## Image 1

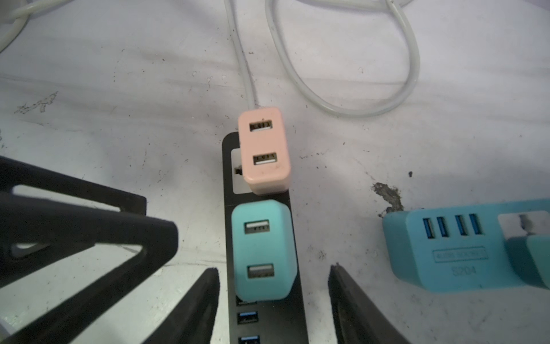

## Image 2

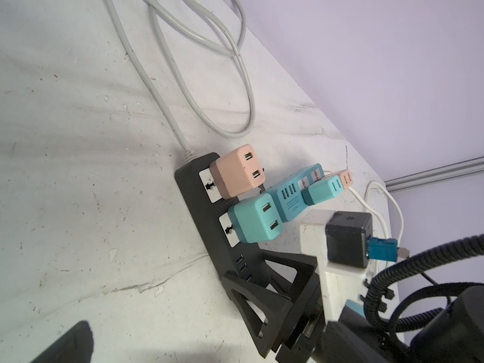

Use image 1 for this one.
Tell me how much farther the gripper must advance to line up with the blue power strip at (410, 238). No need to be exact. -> ~33 mm
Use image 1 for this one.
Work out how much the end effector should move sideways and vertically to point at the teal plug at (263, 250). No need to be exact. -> 2 mm to the left / 15 mm up
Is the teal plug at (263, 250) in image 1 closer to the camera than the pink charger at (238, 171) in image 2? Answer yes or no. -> Yes
